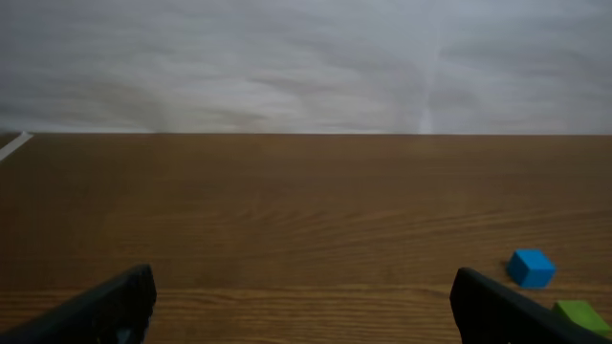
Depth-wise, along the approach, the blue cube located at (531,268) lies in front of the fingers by 0.170 m.
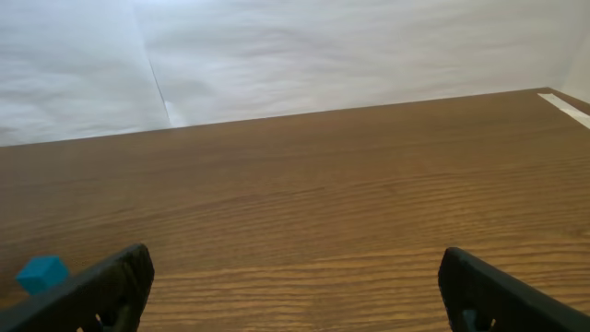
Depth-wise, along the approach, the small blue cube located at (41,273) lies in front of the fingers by 0.136 m.
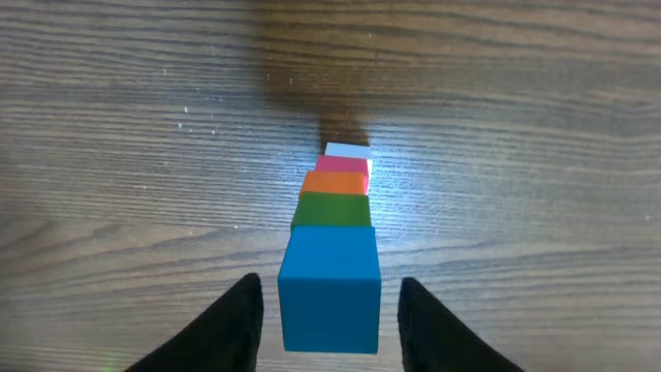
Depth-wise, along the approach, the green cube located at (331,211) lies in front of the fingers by 0.026 m.
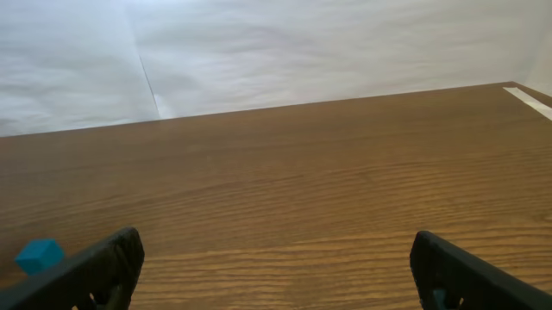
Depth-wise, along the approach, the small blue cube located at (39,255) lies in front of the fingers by 0.136 m.
